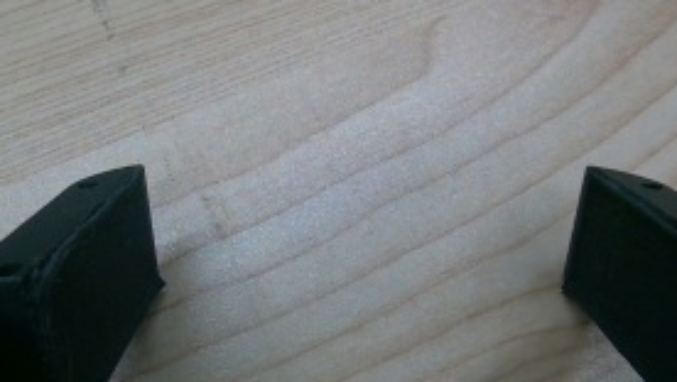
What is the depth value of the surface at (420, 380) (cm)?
Relative to the camera, the surface at (420, 380) sits at a depth of 9.8 centimetres.
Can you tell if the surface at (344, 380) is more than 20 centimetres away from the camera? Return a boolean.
False
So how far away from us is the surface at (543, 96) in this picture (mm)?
In camera coordinates, the surface at (543, 96) has a depth of 127 millimetres.
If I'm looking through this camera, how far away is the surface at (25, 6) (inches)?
In this image, the depth of the surface at (25, 6) is roughly 5.1 inches.
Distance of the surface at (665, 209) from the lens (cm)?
The surface at (665, 209) lies at roughly 7.9 centimetres from the camera.
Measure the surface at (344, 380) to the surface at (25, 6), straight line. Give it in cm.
Taking depth into account, the surface at (344, 380) and the surface at (25, 6) are 11.7 centimetres apart.
